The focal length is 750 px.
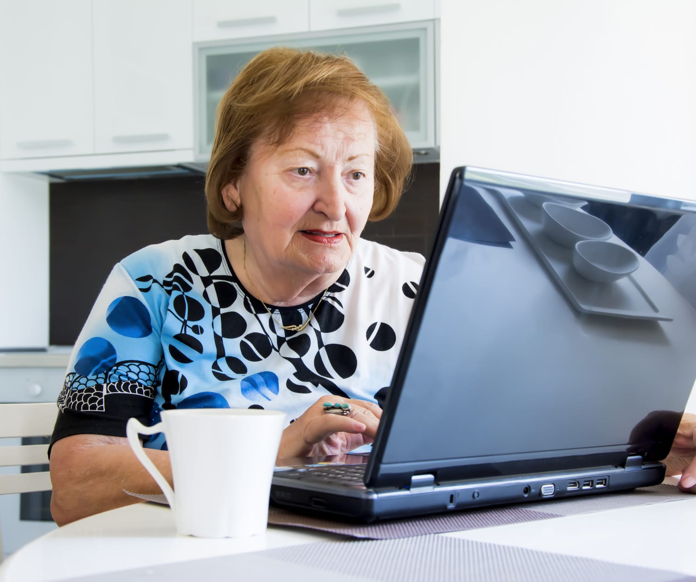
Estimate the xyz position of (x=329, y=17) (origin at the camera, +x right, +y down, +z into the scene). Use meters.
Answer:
(-0.07, -1.02, 2.80)

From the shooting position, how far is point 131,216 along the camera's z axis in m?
3.35

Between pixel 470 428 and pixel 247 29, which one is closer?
pixel 470 428

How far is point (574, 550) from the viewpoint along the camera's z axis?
1.79 ft

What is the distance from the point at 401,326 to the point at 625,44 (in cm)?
112

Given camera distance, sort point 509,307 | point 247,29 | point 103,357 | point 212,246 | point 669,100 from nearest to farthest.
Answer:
point 509,307
point 103,357
point 212,246
point 669,100
point 247,29

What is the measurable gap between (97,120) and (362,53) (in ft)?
3.56

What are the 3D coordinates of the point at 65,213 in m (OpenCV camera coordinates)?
(-1.27, -0.35, 3.40)

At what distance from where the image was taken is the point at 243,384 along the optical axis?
1.13 m

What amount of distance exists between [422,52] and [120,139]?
122 cm

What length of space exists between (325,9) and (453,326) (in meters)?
2.51

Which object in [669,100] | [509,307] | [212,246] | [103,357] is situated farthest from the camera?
[669,100]

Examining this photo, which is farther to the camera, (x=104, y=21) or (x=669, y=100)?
(x=104, y=21)

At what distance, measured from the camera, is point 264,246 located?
120 centimetres

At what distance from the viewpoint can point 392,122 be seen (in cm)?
132

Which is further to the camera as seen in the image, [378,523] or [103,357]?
[103,357]

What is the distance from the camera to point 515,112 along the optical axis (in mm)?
2018

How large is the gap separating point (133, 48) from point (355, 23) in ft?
2.92

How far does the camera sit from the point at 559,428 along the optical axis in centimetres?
65

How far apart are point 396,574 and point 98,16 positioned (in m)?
2.97

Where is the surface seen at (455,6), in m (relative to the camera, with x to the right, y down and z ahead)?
(0.29, -0.78, 2.07)

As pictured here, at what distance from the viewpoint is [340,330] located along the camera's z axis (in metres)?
1.24

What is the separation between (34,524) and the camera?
2.66 m
